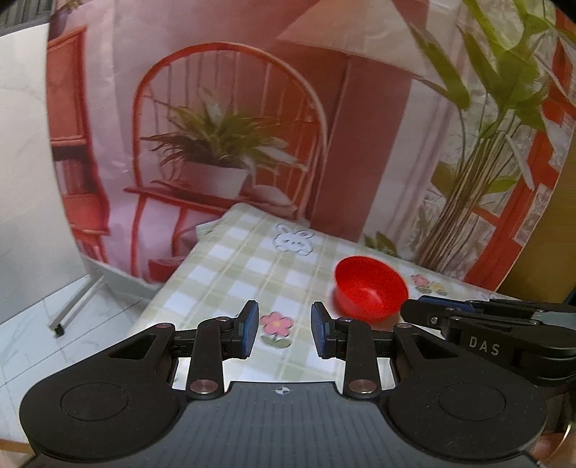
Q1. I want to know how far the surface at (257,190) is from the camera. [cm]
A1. 56.9

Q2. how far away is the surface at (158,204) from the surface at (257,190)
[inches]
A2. 10.6

